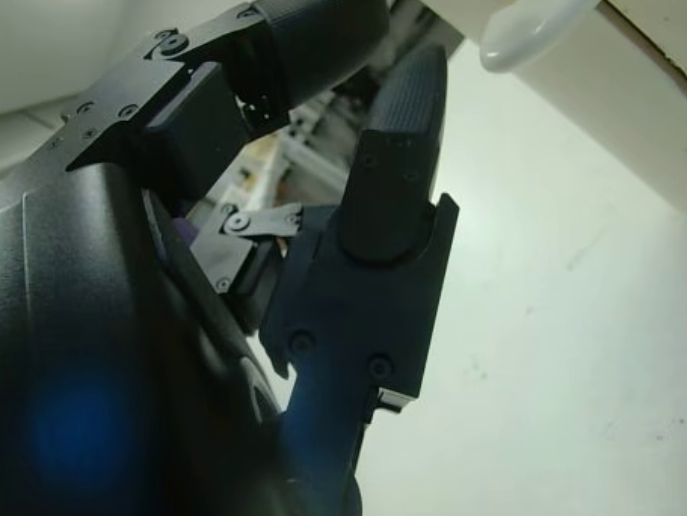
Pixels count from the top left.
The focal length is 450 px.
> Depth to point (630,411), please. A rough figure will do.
About 20 cm.
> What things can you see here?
Jointed gripper fingers, screws, a pale surface, a rounded white object, blurry background clutter.
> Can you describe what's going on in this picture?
A black mechanical gripper with jointed fingers and visible screws fills the left and middle of the view. To its right is a pale, lightly marked surface, with a rounded white object poking in near the top. The background between the fingers is blurry and cluttered.
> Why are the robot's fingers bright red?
They aren't red; they're black.
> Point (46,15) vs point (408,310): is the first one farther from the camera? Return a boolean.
True
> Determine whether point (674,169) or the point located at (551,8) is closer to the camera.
The point located at (551,8).
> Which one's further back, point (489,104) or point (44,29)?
Point (44,29).
